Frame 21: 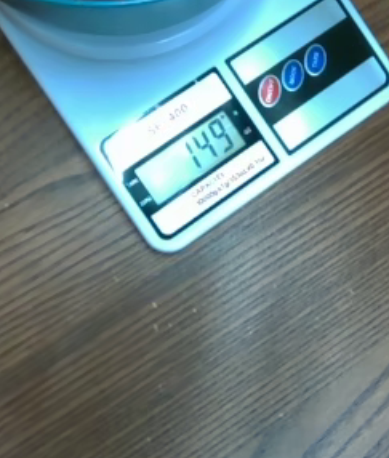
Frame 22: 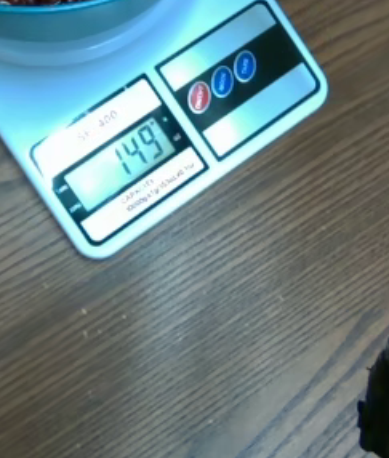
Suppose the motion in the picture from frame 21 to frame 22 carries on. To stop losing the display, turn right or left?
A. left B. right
A. left

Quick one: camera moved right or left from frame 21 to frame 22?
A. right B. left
A. right

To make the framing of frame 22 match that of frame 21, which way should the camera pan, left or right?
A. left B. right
A. left

